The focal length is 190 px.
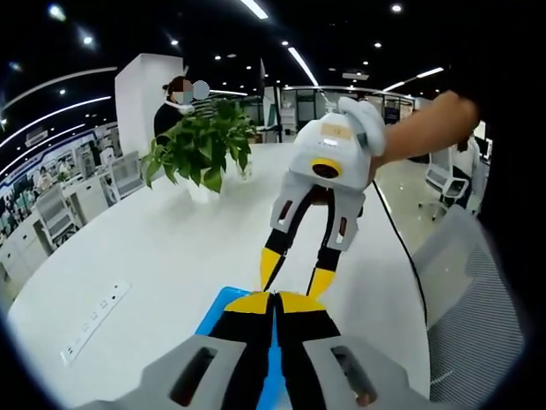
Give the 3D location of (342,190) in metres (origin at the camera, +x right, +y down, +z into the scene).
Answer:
(0.070, -0.015, 0.181)

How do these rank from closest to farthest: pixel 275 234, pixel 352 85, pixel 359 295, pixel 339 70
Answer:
pixel 275 234 → pixel 359 295 → pixel 339 70 → pixel 352 85

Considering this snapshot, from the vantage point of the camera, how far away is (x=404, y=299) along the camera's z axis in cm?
24.0

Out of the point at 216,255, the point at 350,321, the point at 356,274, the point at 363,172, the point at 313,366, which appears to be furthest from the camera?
the point at 216,255

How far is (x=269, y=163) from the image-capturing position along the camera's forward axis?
1038 millimetres

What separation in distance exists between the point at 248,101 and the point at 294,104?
4.825 ft

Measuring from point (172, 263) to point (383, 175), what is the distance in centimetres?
359.7

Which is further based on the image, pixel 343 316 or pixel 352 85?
pixel 352 85

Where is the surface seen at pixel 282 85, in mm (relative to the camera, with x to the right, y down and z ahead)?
(290, -3780, 5064)

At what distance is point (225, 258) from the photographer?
383 millimetres

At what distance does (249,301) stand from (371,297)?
0.893 feet

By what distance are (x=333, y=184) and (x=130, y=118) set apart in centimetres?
357.7

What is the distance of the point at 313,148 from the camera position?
0.136 metres

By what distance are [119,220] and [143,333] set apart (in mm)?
556

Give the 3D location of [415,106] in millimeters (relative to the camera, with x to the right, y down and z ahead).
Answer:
(4660, -3276, 4139)

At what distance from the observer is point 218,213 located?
1.848 ft

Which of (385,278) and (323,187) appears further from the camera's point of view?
(385,278)

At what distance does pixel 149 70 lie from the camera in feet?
6.607

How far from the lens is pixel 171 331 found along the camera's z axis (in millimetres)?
221

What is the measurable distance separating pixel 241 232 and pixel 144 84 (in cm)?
333.2

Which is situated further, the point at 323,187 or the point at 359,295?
the point at 359,295

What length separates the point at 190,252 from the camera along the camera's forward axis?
0.404m

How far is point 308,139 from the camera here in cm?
13.7
